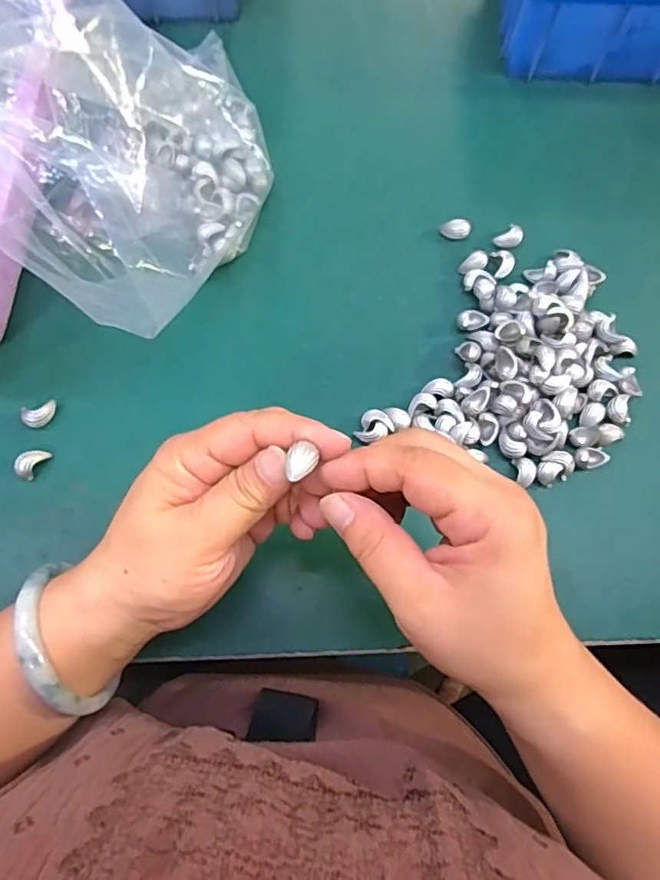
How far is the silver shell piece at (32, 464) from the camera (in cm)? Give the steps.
Edges: (43, 450), (18, 477)
Actual size ≈ 2.1 cm
Apparent size = √((43 − 18)² + (477 − 450)²) = 37 px
Focal length ≈ 570 px
Distance = focal length × actual size / apparent size = 570 × 2.1 / 37 = 32.4 cm
